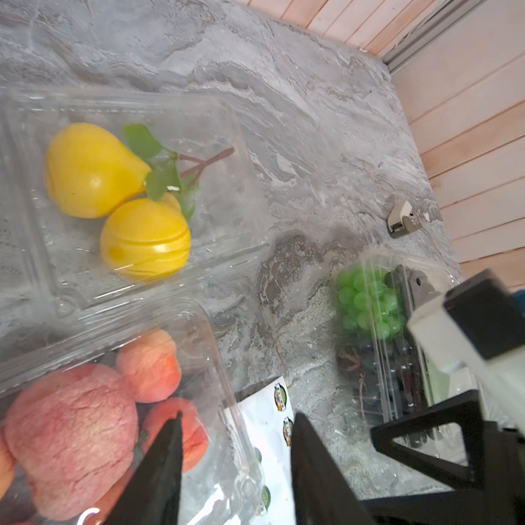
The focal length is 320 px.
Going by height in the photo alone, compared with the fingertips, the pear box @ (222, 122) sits higher.
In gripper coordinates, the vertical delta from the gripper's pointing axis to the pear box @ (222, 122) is 5 centimeters up.
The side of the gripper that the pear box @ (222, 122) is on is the left.
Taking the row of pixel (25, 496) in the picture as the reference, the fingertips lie above it.
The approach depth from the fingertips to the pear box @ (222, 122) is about 30 centimeters.
